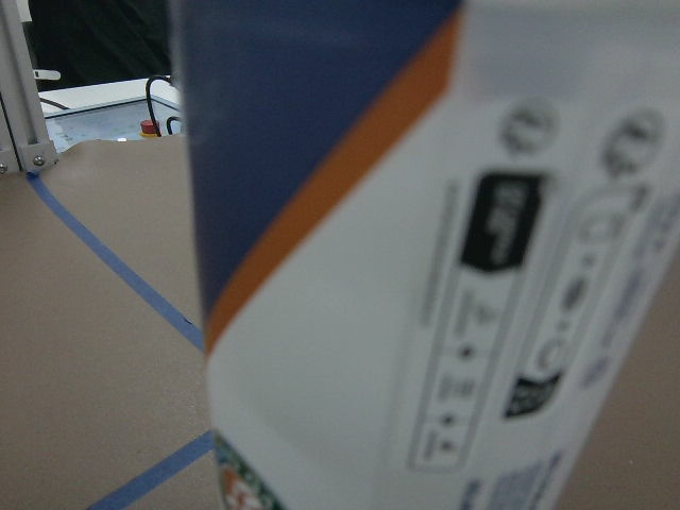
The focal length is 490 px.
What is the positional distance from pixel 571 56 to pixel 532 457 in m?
0.076

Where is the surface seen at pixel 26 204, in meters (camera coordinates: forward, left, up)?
(0.419, 0.268, 0.045)

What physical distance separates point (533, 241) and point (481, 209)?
1.1cm

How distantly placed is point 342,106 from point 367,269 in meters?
0.028

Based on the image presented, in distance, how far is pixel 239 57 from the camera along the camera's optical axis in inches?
2.74

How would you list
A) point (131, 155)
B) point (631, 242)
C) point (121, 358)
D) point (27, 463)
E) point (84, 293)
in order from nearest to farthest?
1. point (631, 242)
2. point (27, 463)
3. point (121, 358)
4. point (84, 293)
5. point (131, 155)

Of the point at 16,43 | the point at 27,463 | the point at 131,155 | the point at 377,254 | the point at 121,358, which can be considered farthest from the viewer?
the point at 131,155

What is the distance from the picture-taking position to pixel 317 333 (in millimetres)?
74

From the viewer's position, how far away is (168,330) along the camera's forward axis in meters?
0.298

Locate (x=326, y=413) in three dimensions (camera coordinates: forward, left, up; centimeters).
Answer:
(7.9, 0.2, -2.5)

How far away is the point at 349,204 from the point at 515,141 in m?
0.029

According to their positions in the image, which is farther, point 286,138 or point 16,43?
point 16,43

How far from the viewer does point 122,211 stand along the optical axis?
1.378ft

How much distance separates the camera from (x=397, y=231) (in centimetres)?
8.4

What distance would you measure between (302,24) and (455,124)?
0.095 feet

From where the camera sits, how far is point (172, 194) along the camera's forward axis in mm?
451

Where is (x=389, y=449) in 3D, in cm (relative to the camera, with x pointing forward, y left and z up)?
(8.0, -0.8, -3.1)

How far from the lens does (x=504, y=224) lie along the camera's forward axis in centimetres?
8.3

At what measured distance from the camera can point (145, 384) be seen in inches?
10.30

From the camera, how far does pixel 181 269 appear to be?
35.3 centimetres

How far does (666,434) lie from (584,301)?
222 mm

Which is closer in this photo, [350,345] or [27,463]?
[350,345]

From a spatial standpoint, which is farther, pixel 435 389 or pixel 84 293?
pixel 84 293
